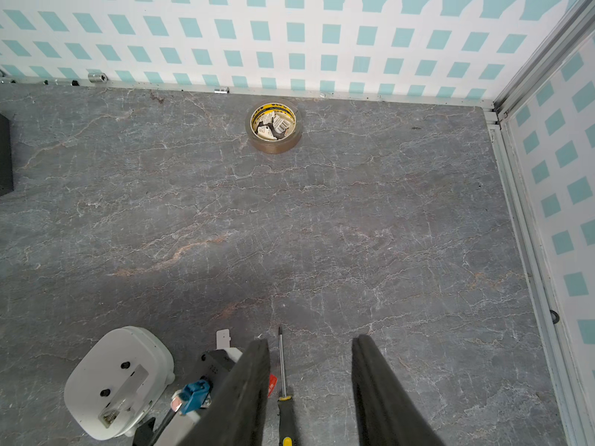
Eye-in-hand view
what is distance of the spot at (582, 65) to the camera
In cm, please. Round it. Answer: 35 cm
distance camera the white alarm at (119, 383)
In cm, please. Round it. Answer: 30 cm
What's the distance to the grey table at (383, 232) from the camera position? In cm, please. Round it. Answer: 39 cm
